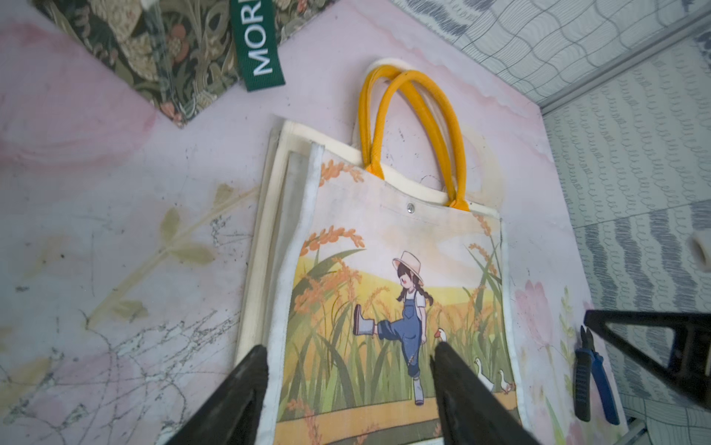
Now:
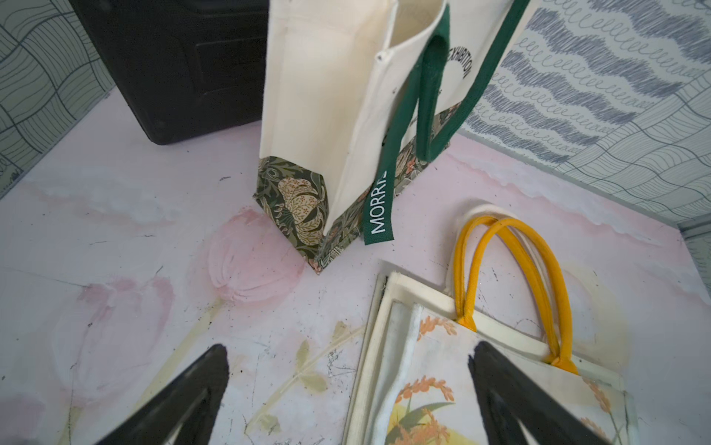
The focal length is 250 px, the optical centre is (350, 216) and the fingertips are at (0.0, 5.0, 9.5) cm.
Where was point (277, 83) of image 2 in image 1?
out of view
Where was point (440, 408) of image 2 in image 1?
[351, 255]
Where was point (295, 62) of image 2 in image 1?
out of view
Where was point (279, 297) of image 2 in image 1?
[117, 157]
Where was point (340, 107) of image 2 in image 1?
out of view
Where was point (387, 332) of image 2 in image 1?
[285, 186]
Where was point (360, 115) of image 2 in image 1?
out of view
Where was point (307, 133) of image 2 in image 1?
out of view
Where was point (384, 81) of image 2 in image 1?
out of view
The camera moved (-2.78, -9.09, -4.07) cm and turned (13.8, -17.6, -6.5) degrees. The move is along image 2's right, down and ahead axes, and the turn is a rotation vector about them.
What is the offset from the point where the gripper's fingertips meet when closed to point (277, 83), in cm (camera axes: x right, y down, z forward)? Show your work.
In image 1: out of view, so can't triangulate
Depth: about 16.8 cm
Right of the camera: about -4.9 cm
Down from the camera: about -8.3 cm
From the fingertips = (right, down, depth) - fingertips = (-4.9, -8.3, 16.8) - (0.0, 5.0, 9.5) = (-4.9, -13.3, 7.3) cm
If I closed now, would that point be between the fingertips? no
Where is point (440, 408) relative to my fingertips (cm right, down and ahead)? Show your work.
In image 1: (351, 255)
Lens distortion: small, but non-square pixels can throw off triangulation
Depth: about 25.9 cm
Right of the camera: about 9.4 cm
Down from the camera: about 18.7 cm
From the fingertips = (right, down, depth) - fingertips = (9.4, 18.7, 25.9) - (0.0, 5.0, 9.5) = (9.4, 13.7, 16.4) cm
If I closed now, would that point be between the fingertips? no
